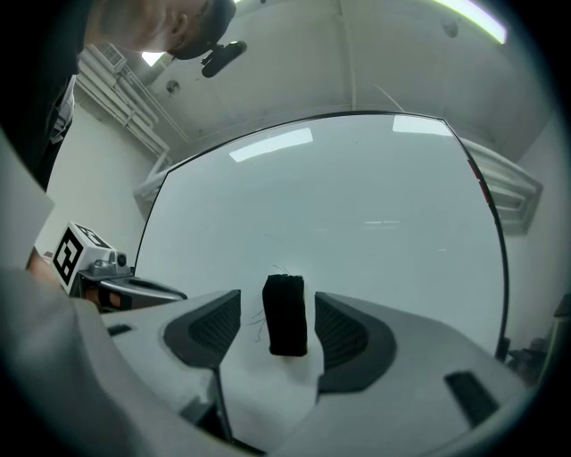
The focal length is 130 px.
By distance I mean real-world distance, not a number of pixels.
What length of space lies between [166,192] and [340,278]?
0.761 metres

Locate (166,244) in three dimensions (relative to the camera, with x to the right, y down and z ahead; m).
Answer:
(-0.394, 0.057, 0.368)

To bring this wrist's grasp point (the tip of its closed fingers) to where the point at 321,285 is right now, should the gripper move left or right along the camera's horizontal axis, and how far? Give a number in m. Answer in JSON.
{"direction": "right", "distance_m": 0.065}

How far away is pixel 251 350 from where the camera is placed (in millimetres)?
184

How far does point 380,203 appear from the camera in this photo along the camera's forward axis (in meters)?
0.205

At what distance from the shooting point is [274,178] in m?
0.300

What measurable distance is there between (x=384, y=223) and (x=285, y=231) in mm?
174

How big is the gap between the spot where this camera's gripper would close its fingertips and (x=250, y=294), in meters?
0.144

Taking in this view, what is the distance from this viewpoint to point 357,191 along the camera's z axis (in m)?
0.227

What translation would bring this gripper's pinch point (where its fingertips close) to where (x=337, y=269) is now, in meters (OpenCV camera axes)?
(0.090, 0.012, 0.088)

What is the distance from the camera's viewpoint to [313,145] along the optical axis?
0.300m

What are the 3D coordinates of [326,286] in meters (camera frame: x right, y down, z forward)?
(0.065, 0.091, 0.190)

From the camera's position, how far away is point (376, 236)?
191 mm

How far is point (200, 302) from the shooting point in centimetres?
6.2

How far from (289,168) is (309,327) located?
1.028 feet

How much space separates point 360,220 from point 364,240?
0.111 feet

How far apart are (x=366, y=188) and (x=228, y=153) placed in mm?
433

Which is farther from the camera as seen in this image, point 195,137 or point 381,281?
point 195,137

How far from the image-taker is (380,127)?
26.0 centimetres

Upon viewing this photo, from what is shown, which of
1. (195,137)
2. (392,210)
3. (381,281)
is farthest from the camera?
(195,137)

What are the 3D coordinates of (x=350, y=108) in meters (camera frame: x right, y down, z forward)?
(0.866, -1.546, 1.311)

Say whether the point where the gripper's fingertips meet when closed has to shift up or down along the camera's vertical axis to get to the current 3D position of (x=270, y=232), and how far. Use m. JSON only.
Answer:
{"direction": "up", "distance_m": 0.043}

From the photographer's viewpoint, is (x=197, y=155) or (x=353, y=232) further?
(x=197, y=155)

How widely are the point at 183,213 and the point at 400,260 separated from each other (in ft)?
1.845

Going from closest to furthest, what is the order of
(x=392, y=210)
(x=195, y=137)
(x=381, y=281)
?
(x=381, y=281), (x=392, y=210), (x=195, y=137)

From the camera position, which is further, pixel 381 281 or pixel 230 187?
pixel 230 187

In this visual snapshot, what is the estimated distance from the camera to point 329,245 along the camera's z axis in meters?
0.211
